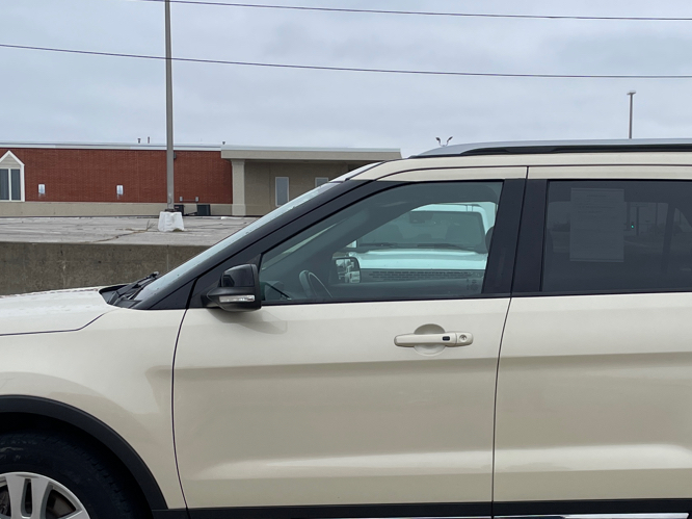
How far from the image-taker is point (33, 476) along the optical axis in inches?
183

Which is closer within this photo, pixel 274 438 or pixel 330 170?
pixel 274 438

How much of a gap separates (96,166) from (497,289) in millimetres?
56110

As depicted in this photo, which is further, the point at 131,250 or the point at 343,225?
the point at 131,250

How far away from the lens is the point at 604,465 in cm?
436

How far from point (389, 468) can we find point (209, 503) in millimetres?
657

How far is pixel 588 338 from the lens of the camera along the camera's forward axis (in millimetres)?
4388

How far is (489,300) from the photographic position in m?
4.50

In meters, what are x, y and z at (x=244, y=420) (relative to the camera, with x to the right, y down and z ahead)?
(-0.35, 0.57, 4.53)

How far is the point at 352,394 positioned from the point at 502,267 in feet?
2.32

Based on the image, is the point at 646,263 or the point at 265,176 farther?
the point at 265,176

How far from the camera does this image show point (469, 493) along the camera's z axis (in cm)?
443

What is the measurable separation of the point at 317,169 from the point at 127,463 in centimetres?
5241

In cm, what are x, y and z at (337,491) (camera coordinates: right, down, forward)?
(-3, 82, 448)

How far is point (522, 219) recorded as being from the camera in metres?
4.60

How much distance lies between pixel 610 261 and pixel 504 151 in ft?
1.93

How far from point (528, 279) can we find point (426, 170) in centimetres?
57

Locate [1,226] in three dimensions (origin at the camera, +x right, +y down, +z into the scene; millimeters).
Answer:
(-11916, -1087, 46393)

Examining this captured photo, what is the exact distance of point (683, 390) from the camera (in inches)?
171

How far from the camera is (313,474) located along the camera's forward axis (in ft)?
14.7

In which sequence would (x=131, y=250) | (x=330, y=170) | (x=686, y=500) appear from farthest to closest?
(x=330, y=170) > (x=131, y=250) > (x=686, y=500)

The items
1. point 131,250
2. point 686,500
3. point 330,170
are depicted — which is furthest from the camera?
point 330,170

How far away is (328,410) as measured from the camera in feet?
14.7
